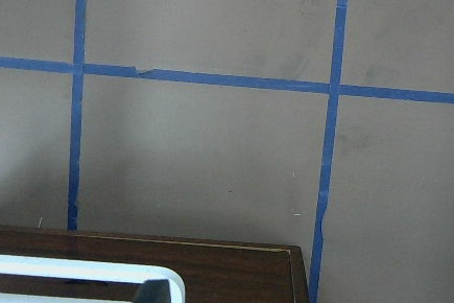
### What's the left-right separation from the fingertips to the drawer at [246, 286]?
To be in line with the drawer at [246, 286], the fingertips should slide 3.9 cm to the left.

### How far must you still advance to be level with the drawer at [246, 286]?
The forward distance from the fingertips along the approach axis to the drawer at [246, 286] is 22.4 cm.

